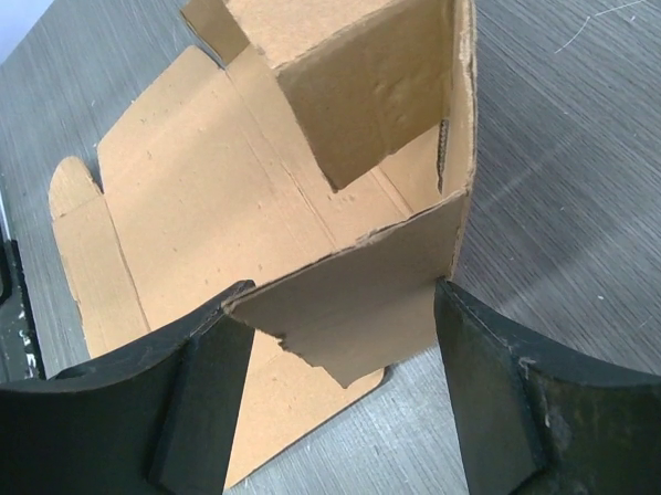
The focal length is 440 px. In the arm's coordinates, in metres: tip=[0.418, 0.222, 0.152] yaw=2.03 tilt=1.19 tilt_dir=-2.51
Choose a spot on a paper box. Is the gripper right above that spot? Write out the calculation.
Paper box: at (303, 168)
Spot straight below the gripper: (428, 320)
Offset right in the picture ≈ -0.091 m
Offset up in the picture ≈ 0.119 m
Picture right, in the arm's axes = (cos(yaw), sin(yaw)) = (cos(2.03), sin(2.03)) = (-0.443, 0.896)
Picture up, in the arm's axes = (-sin(yaw), cos(yaw)) = (-0.896, -0.443)
Move = offset right × picture right + offset up × picture up = -0.091 × (-0.443, 0.896) + 0.119 × (-0.896, -0.443) = (-0.066, -0.134) m
Goal = tip + move = (0.418, 0.222) + (-0.066, -0.134) = (0.352, 0.088) m
Length of the move = √((-0.066)² + (-0.134)²) = 0.149 m
Lined up (within 0.02 m)? 0.149 ≥ 0.02, so no
